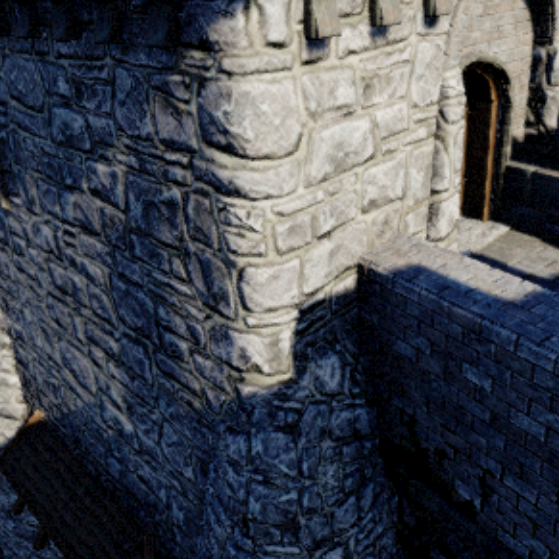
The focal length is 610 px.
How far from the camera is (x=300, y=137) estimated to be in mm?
5953

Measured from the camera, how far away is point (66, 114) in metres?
7.78

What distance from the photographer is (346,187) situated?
266 inches

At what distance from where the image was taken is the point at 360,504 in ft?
25.7

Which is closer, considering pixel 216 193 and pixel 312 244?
pixel 216 193

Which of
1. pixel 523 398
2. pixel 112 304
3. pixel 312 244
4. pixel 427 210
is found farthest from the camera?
pixel 112 304

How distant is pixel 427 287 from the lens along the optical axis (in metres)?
6.63

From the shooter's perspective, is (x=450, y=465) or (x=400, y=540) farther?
(x=400, y=540)

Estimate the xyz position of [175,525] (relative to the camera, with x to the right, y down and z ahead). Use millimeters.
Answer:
(-1647, 3711, 9945)

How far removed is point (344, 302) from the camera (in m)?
7.39

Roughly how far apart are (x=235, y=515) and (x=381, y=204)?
13.4ft

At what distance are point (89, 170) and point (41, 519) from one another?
25.5 ft

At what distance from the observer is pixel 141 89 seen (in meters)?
6.37

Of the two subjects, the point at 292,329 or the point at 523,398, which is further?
the point at 292,329

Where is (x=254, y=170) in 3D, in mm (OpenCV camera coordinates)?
(-254, -1066, 5787)

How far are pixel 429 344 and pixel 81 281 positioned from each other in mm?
5314

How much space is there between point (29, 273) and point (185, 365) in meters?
4.66

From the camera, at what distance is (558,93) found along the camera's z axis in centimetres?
971

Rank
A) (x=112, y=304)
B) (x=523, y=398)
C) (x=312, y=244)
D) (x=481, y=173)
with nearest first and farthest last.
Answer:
(x=523, y=398) < (x=312, y=244) < (x=112, y=304) < (x=481, y=173)

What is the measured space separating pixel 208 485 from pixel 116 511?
3.46 m

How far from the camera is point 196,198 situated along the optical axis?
639cm

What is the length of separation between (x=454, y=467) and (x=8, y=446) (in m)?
10.1

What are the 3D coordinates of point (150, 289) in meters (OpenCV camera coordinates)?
(-1.67, 0.09, 7.82)
